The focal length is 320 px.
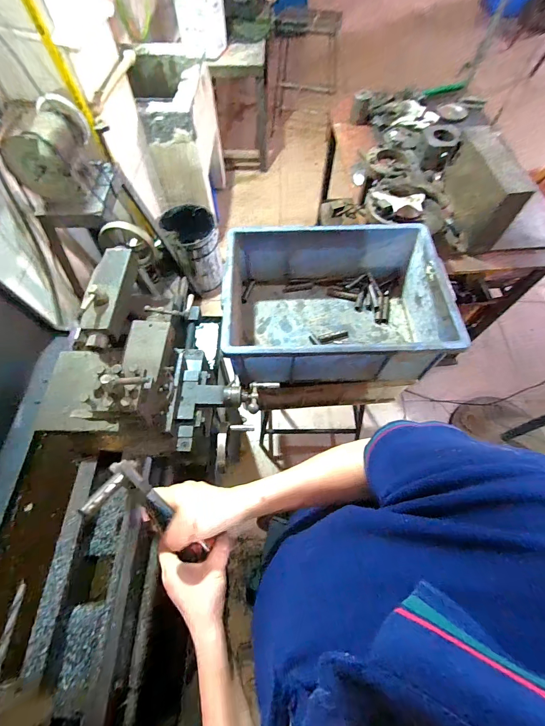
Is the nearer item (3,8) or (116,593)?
(116,593)

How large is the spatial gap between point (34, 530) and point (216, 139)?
2207 mm

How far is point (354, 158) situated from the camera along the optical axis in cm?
122.8

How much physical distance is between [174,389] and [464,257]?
37.82 inches

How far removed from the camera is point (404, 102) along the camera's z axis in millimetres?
1310

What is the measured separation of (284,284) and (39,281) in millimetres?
950

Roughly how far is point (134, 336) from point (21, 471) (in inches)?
18.43

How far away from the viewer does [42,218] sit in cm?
99.2

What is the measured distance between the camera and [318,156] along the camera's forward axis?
8.007 ft

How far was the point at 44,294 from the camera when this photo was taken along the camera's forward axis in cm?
120.0

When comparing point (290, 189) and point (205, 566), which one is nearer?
point (205, 566)

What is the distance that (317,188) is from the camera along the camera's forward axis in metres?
2.23

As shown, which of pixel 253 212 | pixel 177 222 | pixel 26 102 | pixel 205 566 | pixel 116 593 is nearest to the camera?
pixel 205 566

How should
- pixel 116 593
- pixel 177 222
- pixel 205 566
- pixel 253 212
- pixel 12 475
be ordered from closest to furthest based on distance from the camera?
pixel 205 566, pixel 116 593, pixel 12 475, pixel 177 222, pixel 253 212

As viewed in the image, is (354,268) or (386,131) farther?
(386,131)

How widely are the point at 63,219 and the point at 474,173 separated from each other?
124.3 centimetres

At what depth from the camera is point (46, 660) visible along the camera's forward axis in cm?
44.0

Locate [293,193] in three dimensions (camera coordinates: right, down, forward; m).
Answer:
(0.146, -1.176, 2.211)

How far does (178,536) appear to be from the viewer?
36.0cm

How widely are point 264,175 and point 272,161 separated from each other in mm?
203

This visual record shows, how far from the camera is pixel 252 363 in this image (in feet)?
2.31

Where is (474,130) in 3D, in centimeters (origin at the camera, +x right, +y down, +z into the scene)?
(62.6, -71.8, 98.4)

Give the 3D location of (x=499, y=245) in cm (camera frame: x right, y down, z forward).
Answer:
(83.6, -43.1, 116.3)
